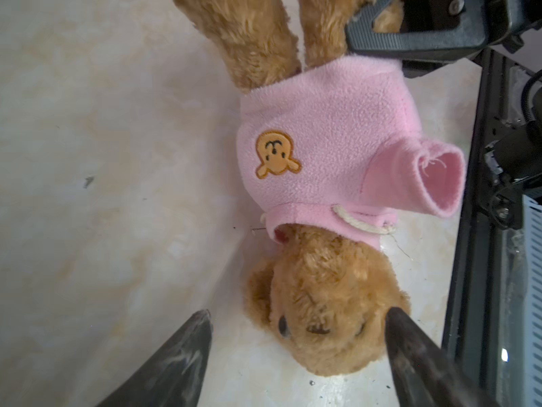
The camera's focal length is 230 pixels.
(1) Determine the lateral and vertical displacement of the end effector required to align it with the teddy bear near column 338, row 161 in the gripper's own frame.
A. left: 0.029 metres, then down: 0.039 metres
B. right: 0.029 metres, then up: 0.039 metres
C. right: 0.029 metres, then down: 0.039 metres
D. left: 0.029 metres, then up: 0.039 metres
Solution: B
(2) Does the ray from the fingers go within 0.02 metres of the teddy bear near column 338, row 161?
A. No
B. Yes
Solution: A
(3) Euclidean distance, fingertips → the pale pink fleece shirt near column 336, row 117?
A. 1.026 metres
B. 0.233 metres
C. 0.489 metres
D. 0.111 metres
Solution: D
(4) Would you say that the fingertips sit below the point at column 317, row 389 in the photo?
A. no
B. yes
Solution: A
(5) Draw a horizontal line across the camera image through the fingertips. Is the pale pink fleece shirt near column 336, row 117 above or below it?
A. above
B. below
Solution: A
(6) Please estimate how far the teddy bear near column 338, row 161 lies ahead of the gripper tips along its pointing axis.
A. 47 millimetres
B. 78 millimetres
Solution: B
